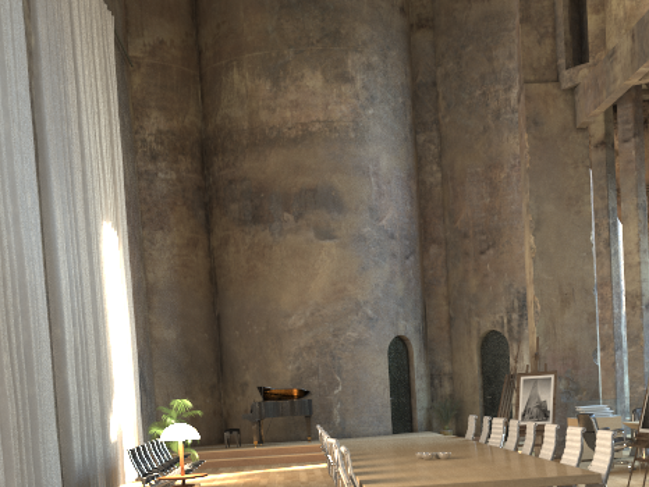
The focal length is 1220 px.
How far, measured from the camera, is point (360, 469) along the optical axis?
10.0 m

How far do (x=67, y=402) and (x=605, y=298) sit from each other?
10.7 metres

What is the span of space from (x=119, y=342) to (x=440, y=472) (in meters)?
12.6

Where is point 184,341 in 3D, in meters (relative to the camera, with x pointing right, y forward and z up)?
(-3.21, 28.34, -2.24)

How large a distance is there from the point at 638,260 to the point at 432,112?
10609 mm

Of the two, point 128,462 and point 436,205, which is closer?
point 128,462

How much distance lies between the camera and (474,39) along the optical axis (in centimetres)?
2934

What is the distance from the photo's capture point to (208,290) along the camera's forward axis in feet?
96.1

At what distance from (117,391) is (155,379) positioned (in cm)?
754

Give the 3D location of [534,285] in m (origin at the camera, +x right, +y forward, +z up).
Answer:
(3.65, 21.48, -0.73)

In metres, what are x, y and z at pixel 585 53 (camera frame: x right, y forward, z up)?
(4.77, 23.26, 3.39)

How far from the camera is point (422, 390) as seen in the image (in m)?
28.9

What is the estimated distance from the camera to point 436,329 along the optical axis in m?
29.8

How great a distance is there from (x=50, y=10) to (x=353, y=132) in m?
11.8

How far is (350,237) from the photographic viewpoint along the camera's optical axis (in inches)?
1106

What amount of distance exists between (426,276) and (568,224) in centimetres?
858

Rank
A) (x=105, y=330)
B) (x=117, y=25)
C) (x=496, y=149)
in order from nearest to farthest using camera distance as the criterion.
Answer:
(x=105, y=330), (x=117, y=25), (x=496, y=149)

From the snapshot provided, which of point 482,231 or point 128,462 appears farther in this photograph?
point 482,231

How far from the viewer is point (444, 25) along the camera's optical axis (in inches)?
1185

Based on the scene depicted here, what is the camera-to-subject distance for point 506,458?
1029 cm

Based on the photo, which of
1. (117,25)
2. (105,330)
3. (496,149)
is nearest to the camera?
(105,330)

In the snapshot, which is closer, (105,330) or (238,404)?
(105,330)

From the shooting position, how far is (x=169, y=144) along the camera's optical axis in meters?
28.9
